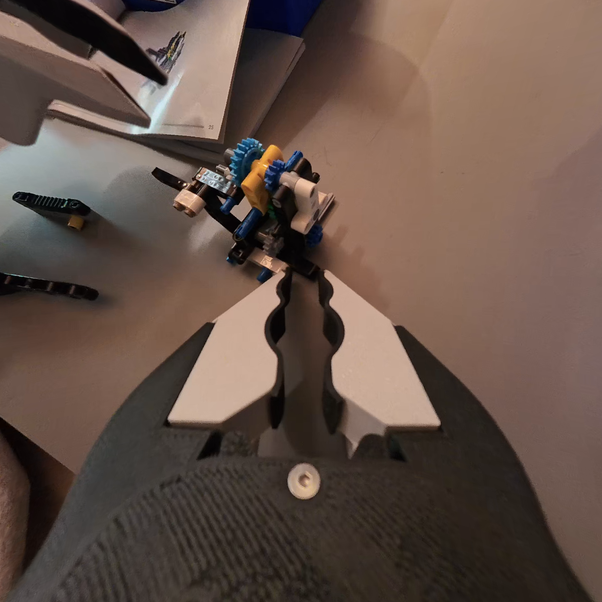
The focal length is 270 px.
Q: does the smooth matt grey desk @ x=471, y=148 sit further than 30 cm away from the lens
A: No
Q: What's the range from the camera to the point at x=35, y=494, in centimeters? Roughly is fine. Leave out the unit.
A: 16
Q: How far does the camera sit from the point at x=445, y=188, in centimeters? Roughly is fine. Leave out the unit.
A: 17
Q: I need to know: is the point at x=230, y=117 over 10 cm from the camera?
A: Yes
